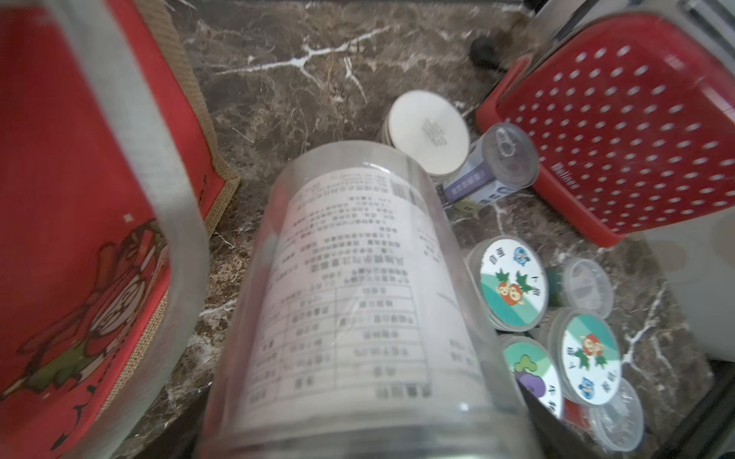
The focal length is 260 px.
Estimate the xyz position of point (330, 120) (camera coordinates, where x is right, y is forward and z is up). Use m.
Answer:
(-0.043, 0.327, 0.129)

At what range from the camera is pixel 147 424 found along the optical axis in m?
0.211

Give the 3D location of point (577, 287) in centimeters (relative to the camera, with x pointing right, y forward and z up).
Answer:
(24.7, 29.7, -6.4)

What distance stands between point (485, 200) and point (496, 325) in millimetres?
145

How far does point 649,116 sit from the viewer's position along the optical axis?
258 mm

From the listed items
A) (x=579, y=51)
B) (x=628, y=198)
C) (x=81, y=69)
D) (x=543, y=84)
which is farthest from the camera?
(x=628, y=198)

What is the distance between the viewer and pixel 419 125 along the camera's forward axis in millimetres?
237

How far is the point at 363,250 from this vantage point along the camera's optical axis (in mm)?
66

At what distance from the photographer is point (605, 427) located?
0.262 meters

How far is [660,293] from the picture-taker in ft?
1.396

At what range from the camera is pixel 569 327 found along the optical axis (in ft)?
0.809

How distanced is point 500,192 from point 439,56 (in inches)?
9.91

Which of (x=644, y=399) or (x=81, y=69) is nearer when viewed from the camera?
(x=81, y=69)

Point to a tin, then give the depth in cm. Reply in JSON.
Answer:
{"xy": [505, 162], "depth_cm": 28.5}

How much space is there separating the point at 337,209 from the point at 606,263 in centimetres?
51.6

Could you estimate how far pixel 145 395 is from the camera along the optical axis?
12.1 centimetres

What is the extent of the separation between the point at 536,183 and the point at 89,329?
0.469 metres

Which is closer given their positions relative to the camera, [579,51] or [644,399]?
[579,51]
